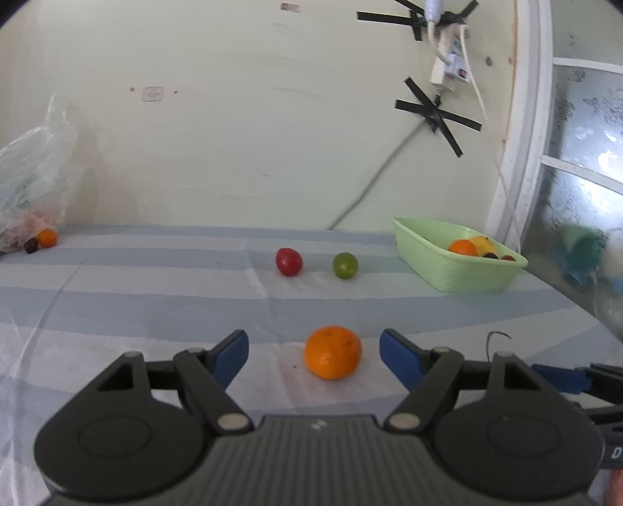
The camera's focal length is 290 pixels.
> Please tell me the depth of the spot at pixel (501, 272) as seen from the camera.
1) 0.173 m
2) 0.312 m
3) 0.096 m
2)
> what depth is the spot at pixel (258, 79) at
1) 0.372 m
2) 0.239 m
1)
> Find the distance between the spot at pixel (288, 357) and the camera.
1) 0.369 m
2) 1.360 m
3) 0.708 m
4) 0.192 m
4)
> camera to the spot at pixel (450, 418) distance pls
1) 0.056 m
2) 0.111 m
1)
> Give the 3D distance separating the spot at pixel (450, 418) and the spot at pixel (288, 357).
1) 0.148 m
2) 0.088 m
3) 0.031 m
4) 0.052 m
1)
